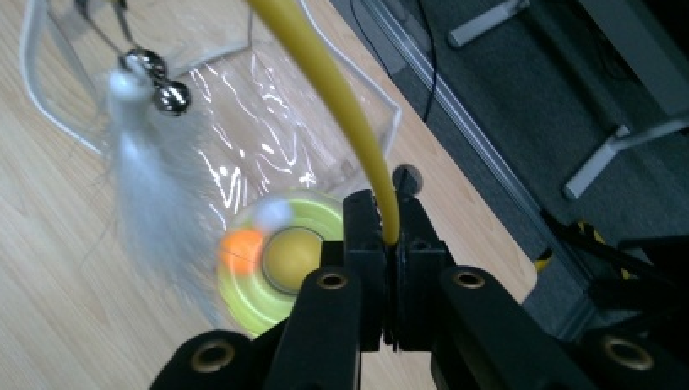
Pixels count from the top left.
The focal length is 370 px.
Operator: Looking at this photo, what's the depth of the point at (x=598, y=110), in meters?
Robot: 1.655
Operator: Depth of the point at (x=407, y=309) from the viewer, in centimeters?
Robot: 7.9
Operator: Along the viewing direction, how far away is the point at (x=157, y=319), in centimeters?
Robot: 40.1
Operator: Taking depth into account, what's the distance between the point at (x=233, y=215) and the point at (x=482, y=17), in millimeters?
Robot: 1499
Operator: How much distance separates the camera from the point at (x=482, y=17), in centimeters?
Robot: 152.0
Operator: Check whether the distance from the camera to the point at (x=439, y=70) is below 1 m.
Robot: No.
